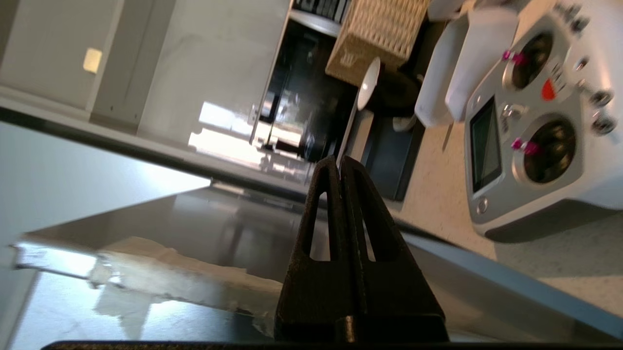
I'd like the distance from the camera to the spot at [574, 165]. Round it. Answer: 0.21 metres.
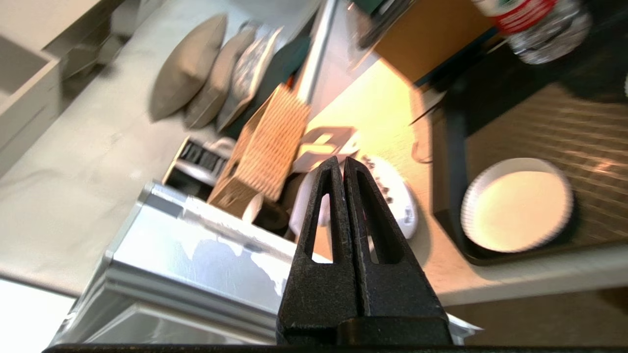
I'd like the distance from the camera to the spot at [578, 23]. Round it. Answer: 0.36 metres.
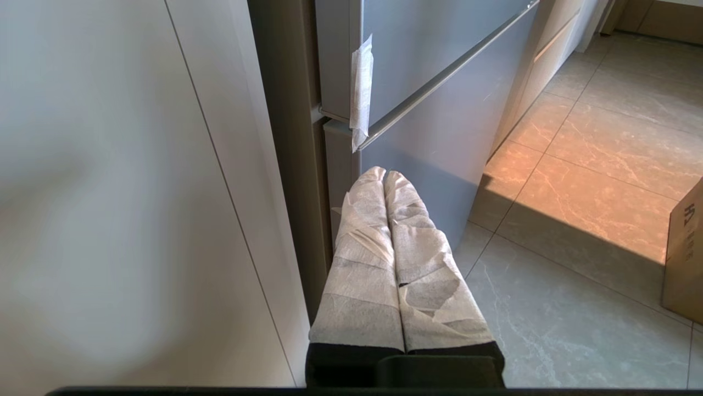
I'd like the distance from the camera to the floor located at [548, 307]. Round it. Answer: 1.09 metres.
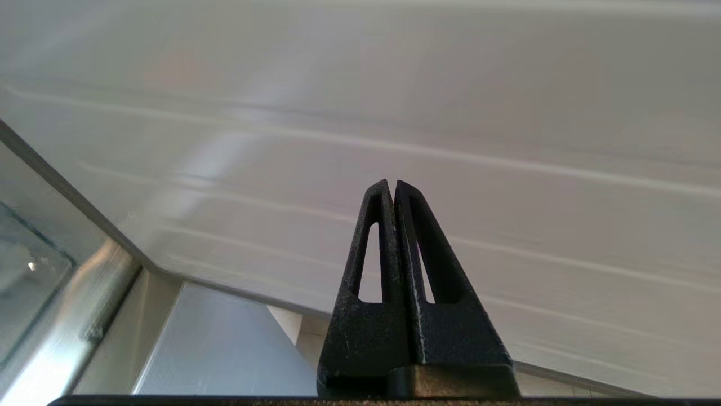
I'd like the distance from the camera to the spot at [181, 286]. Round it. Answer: 0.41 metres.
